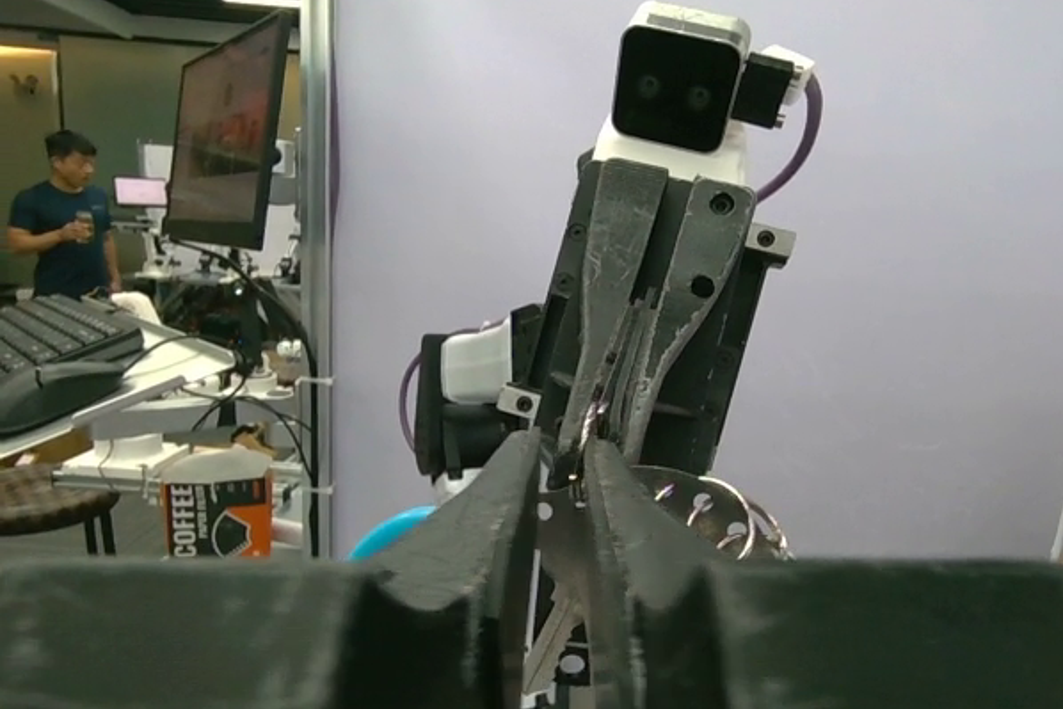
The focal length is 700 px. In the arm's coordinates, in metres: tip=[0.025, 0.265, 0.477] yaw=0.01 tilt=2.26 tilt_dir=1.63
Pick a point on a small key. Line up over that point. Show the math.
Small key: pixel (566, 615)
Where the gripper would land: (553, 527)
Offset right in the picture ≈ 0.004 m
Offset up in the picture ≈ 0.002 m
Picture right, in the arm's axes = (cos(yaw), sin(yaw)) = (cos(0.01), sin(0.01)) = (1.000, 0.010)
Picture up, in the arm's axes = (-sin(yaw), cos(yaw)) = (-0.010, 1.000)
Move = offset right · picture right + offset up · picture up = 0.004 · (1.000, 0.010) + 0.002 · (-0.010, 1.000) = (0.004, 0.002) m
Target = tip + move = (0.025, 0.265) + (0.004, 0.002) = (0.029, 0.267) m
Length of the move = √(0.004² + 0.002²) = 0.004 m
Lined up to begin with (within 0.02 m)? 0.004 < 0.02, so yes
